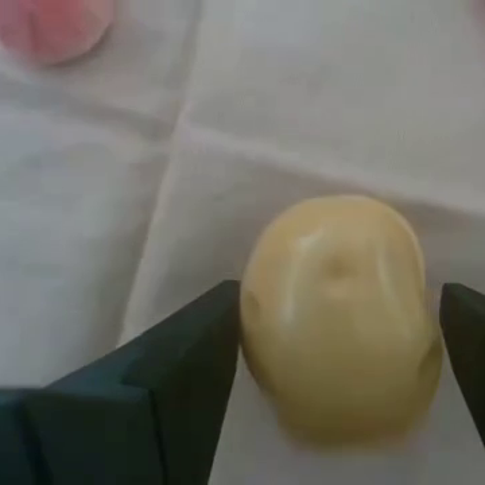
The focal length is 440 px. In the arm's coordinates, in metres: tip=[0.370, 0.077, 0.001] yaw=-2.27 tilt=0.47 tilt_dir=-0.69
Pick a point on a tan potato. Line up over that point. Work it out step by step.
Tan potato: at (337, 313)
Spot straight below the gripper: (340, 314)
Offset right in the picture ≈ -0.001 m
Offset up in the picture ≈ 0.002 m
Picture right, in the arm's axes = (cos(yaw), sin(yaw)) = (cos(-2.27), sin(-2.27)) = (-0.644, -0.765)
Picture up, in the arm's axes = (-sin(yaw), cos(yaw)) = (0.765, -0.644)
Move = offset right * picture right + offset up * picture up = -0.001 * (-0.644, -0.765) + 0.002 * (0.765, -0.644) = (0.002, -0.001) m
Goal = tip + move = (0.370, 0.077) + (0.002, -0.001) = (0.372, 0.076) m
Distance to move = sqrt(0.002^2 + (-0.001)^2) = 0.002 m
Lined up before the move (within 0.02 m)? 0.002 < 0.02, so yes
